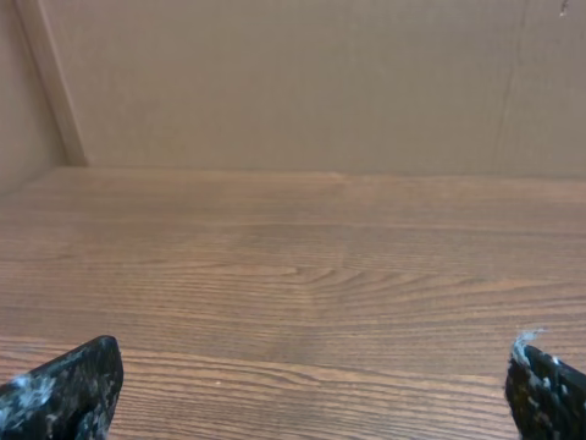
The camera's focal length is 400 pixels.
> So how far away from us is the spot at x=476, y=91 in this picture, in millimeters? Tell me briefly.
The spot at x=476, y=91 lies at roughly 530 millimeters from the camera.
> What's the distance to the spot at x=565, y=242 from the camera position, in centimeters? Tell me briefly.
From the lens, the spot at x=565, y=242 is about 41.4 centimeters away.
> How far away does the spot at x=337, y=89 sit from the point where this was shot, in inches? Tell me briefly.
The depth of the spot at x=337, y=89 is 22.4 inches.
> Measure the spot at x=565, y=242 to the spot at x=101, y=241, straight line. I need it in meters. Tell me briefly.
The 3D distance between the spot at x=565, y=242 and the spot at x=101, y=241 comes to 0.534 meters.
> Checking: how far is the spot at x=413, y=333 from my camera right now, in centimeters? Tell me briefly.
Along the camera's viewing axis, the spot at x=413, y=333 is 32.3 centimeters out.
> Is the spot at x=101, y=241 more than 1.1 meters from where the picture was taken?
no
